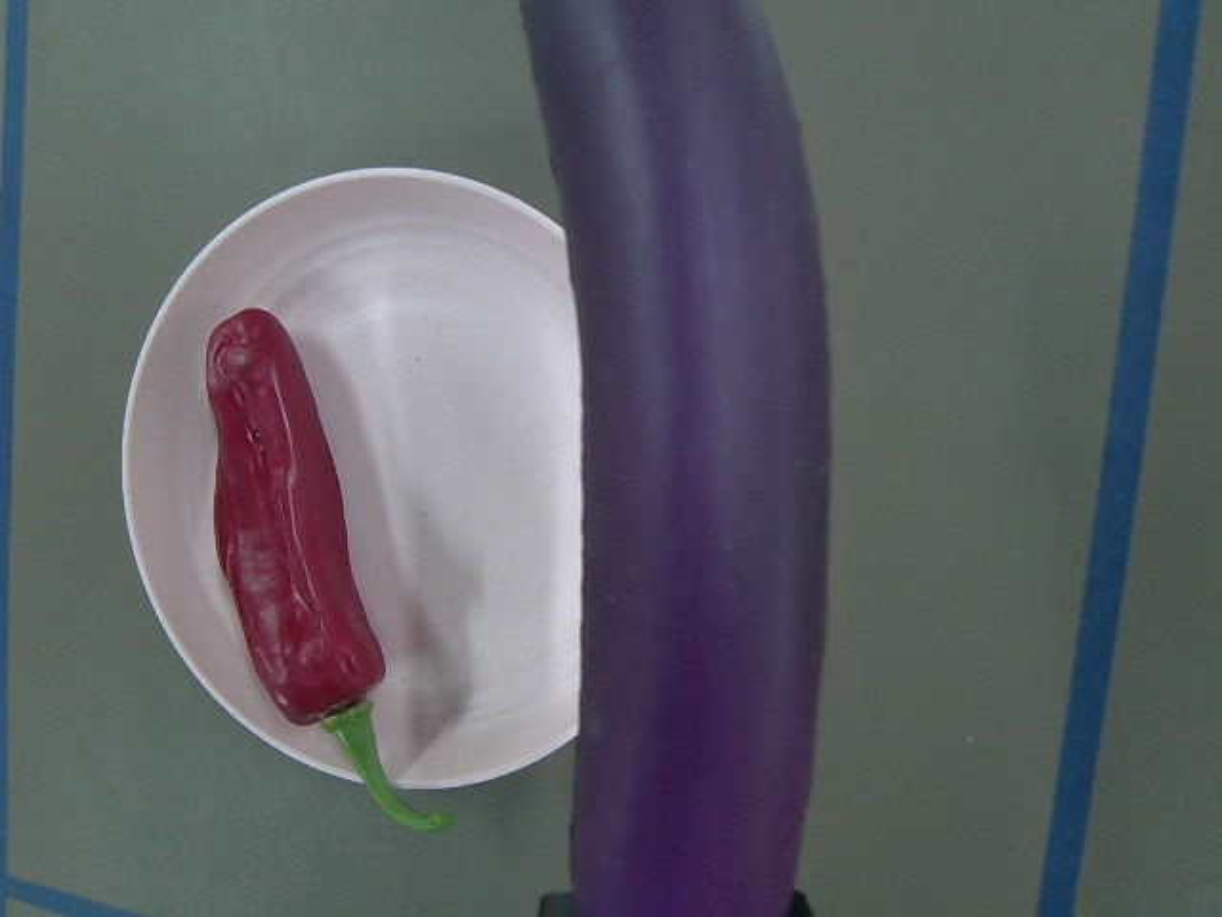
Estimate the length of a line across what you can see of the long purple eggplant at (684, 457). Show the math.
Real span: about 2.4 cm
Edges: (584, 460), (830, 454)
Span in the image = sqrt((830 - 584)^2 + (460 - 454)^2) = 246 px
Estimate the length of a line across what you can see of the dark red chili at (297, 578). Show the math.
Real span: about 16.0 cm
Edges: (217, 325), (361, 778)
Span in the image = sqrt((361 - 217)^2 + (778 - 325)^2) = 475 px
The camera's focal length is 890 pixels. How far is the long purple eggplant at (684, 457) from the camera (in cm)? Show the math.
Depth = focal length * real span / span in the image = 890 * 2.4 / 246 = 8.7 cm
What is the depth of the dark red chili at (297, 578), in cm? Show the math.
Depth = focal length * real span / span in the image = 890 * 16.0 / 475 = 30.0 cm
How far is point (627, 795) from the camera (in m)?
0.089
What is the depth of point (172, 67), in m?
0.329
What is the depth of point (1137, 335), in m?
0.255
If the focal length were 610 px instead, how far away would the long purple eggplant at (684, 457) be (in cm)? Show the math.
Depth = focal length * real span / span in the image = 610 * 2.4 / 246 = 6.0 cm
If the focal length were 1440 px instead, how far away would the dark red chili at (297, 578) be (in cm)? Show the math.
Depth = focal length * real span / span in the image = 1440 * 16.0 / 475 = 48.5 cm
